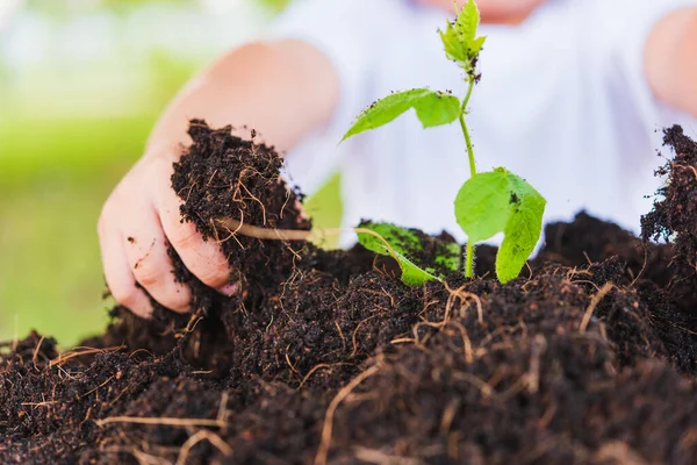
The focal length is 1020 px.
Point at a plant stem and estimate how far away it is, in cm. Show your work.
Position in the image: (472, 173)
Opposite edges: (469, 78), (469, 276)
Apparent size = 276 - 78 = 198 px
Physical size: about 8.8 cm
Depth = focal length * physical size / apparent size = 1020 * 8.8 / 198 = 45.3 cm
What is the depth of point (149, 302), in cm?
53.0
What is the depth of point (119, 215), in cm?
51.2
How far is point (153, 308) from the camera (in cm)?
53.0
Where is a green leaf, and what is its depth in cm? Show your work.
Position in the image: (403, 102)
Opposite edges: (344, 135), (459, 101)
Apparent size = sqrt((459 - 344)^2 + (135 - 101)^2) = 120 px
Physical size: about 5.0 cm
Depth = focal length * physical size / apparent size = 1020 * 5.0 / 120 = 42.5 cm
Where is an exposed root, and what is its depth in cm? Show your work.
Position in the image: (162, 421)
Opposite edges: (95, 420), (225, 423)
Apparent size = sqrt((225 - 95)^2 + (423 - 420)^2) = 130 px
Physical size: about 4.9 cm
Depth = focal length * physical size / apparent size = 1020 * 4.9 / 130 = 38.4 cm
